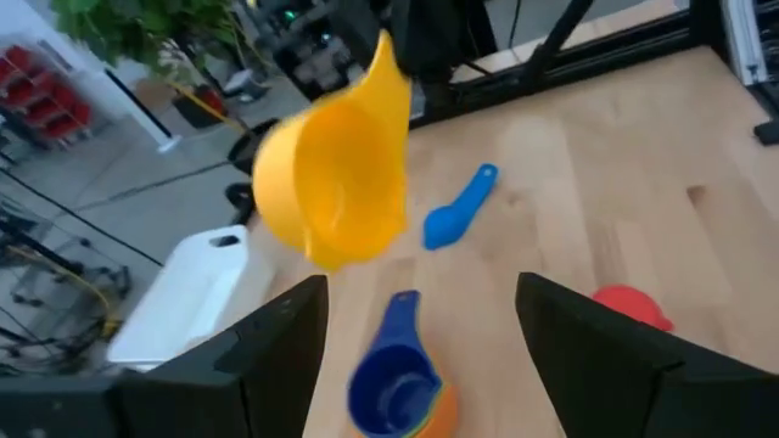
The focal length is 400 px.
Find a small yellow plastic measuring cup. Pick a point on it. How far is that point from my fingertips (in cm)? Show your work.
Where the fingertips would meet: pixel (429, 291), depth ≈ 11.0 cm
Small yellow plastic measuring cup: pixel (329, 181), depth ≈ 17.1 cm
Ahead = object depth − fingertip depth = 17.1 − 11.0 = 6.1 cm
Right of the fingertips ≈ -3.8 cm
Down from the fingertips ≈ -3.7 cm
Distance = √(ahead² + right² + down²) = √(6.1² + (-3.8)² + (-3.7)²) = 8.1 cm
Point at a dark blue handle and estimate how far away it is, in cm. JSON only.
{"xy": [469, 201], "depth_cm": 48.3}
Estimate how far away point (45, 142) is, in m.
5.241
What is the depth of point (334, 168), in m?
0.173
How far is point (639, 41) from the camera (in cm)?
55.0
